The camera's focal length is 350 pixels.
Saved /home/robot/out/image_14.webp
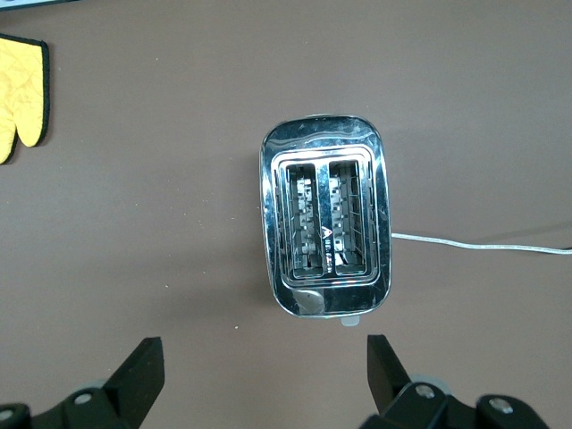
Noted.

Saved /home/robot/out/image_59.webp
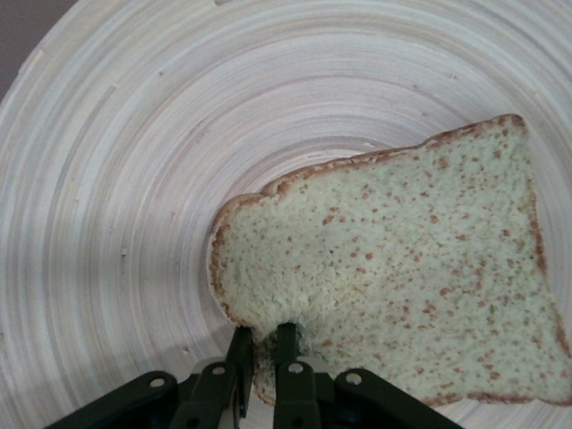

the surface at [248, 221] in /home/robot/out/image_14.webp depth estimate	0.60 m.
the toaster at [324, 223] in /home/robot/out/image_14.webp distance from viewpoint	0.42 m.
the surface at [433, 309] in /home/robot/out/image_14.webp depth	0.60 m.
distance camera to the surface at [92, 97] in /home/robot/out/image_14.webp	0.60 m.
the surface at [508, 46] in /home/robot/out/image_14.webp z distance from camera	0.56 m.
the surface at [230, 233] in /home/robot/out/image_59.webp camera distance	0.14 m.
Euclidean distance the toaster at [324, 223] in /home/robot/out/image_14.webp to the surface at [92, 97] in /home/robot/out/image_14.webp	0.48 m.
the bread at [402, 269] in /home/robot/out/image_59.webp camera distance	0.14 m.
